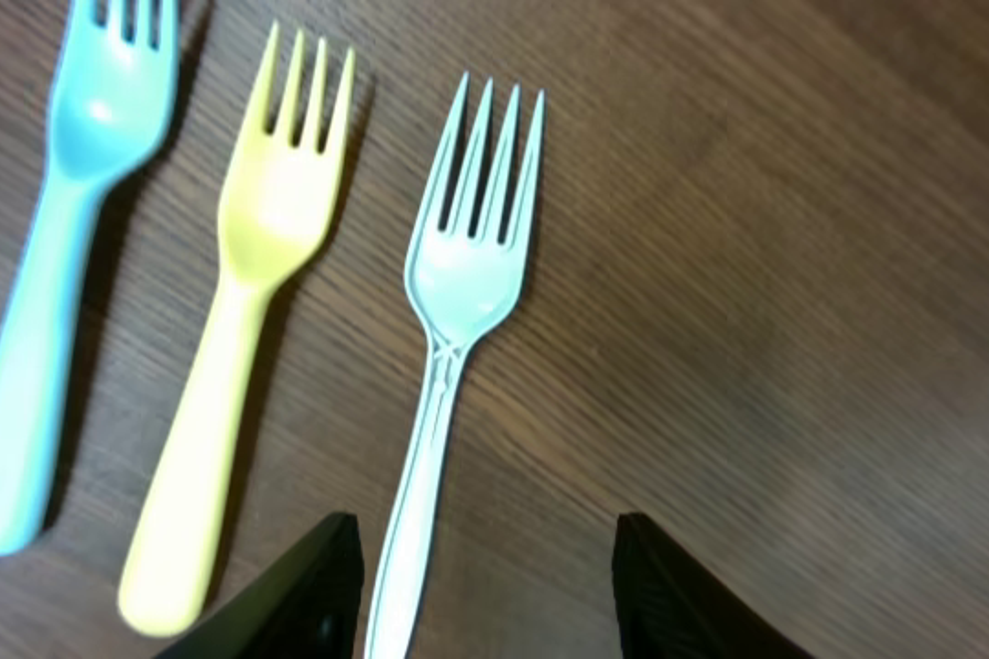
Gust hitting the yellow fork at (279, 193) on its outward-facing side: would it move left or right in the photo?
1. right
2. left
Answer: 1. right
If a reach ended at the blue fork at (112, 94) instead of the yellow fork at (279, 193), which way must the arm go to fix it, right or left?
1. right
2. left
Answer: 1. right
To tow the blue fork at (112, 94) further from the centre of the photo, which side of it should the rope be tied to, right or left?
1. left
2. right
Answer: 1. left
